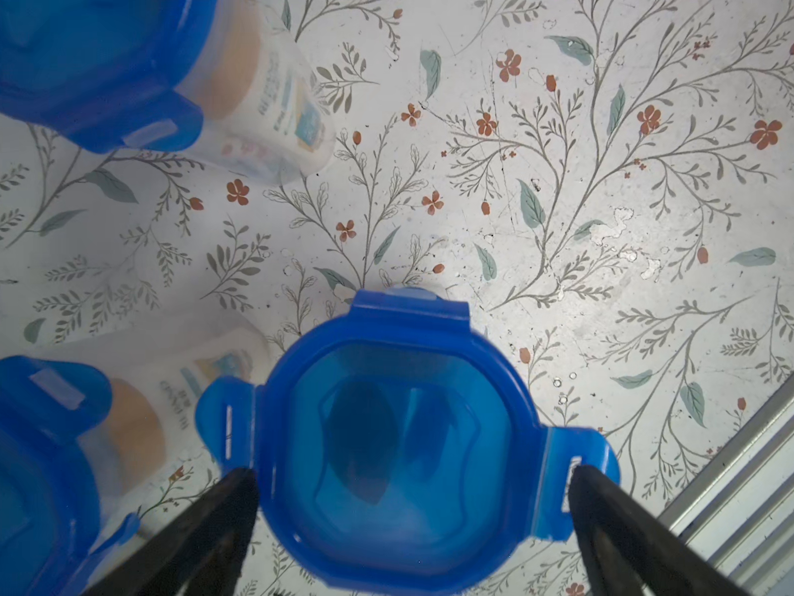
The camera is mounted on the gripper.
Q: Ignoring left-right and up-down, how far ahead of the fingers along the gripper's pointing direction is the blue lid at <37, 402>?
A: About 1.8 cm.
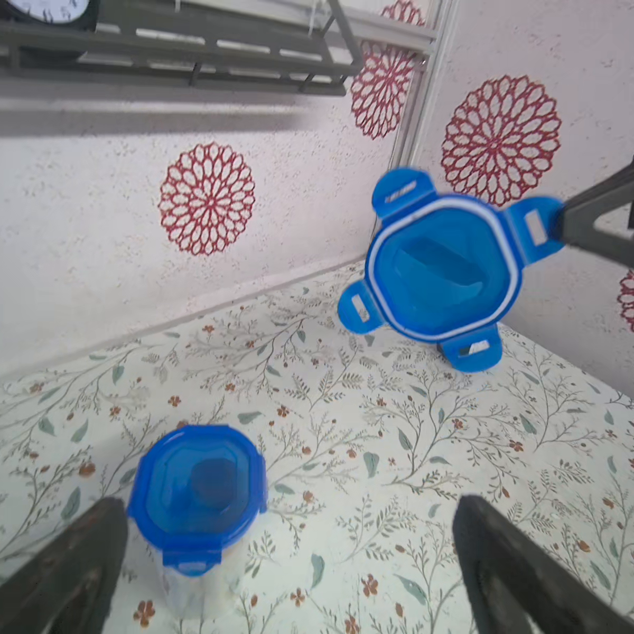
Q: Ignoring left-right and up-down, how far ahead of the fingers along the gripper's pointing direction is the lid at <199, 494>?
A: About 9.3 cm.
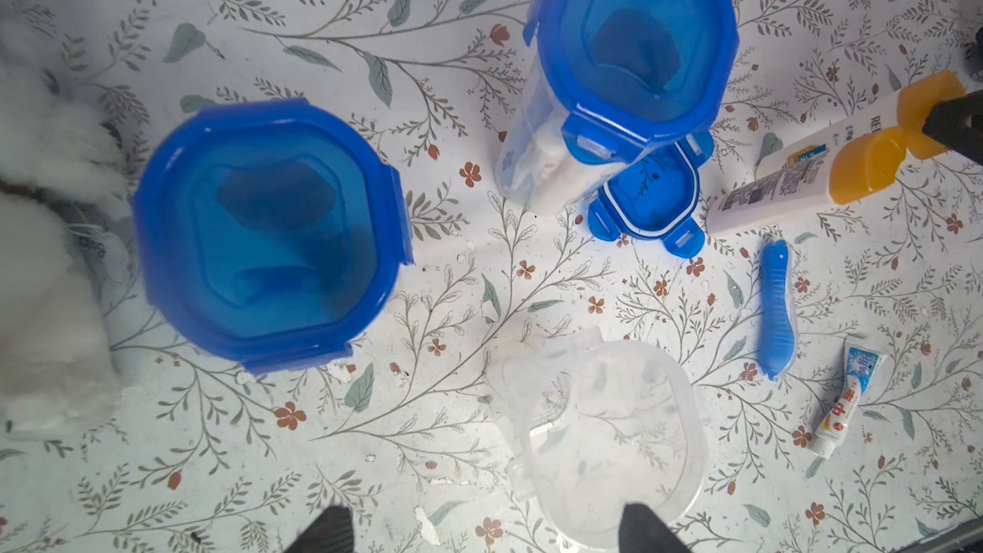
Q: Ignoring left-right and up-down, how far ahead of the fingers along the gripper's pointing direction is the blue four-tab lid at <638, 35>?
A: About 12.8 cm.
